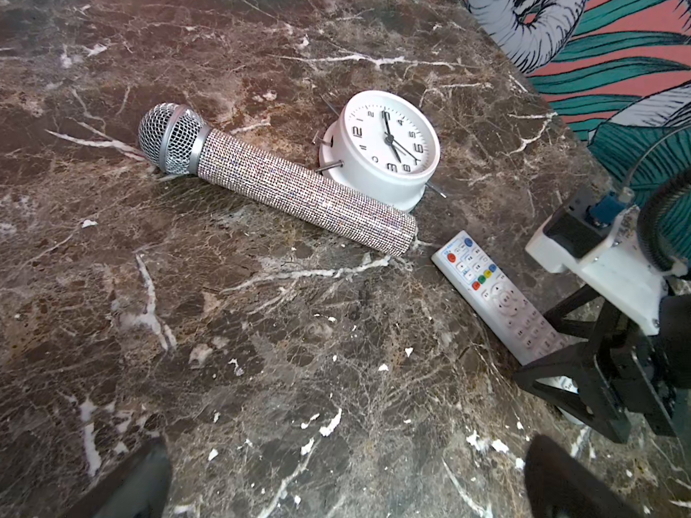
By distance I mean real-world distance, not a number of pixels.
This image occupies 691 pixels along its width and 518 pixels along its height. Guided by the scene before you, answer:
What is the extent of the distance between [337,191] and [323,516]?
0.217m

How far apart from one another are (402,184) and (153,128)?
0.661 ft

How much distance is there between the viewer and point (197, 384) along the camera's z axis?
242 mm

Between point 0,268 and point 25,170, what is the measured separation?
0.074 m

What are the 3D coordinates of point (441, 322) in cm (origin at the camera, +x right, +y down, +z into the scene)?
(8.8, 5.4, 33.0)

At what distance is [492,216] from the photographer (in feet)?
1.362

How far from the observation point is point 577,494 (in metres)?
0.074

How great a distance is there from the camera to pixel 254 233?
0.996ft

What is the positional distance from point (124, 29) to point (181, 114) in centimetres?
16.7

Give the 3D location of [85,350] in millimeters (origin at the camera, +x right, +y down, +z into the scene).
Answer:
(-163, 54, 229)

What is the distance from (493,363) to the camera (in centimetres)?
32.9

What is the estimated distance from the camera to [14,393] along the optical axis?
20.9cm

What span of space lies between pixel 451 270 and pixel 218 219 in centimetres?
21.2

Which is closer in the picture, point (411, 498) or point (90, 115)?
point (411, 498)

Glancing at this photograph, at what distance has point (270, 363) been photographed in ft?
0.864

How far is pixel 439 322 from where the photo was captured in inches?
12.94

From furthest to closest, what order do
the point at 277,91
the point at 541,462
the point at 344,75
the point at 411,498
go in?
1. the point at 344,75
2. the point at 277,91
3. the point at 411,498
4. the point at 541,462

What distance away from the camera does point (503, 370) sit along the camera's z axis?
329 millimetres

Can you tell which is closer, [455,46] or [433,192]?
[433,192]

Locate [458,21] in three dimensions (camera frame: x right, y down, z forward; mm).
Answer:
(193, -378, 602)

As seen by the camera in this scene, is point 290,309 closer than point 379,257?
Yes

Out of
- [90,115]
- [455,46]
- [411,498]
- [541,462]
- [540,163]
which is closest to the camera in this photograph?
[541,462]

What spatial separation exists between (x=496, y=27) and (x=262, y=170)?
631mm
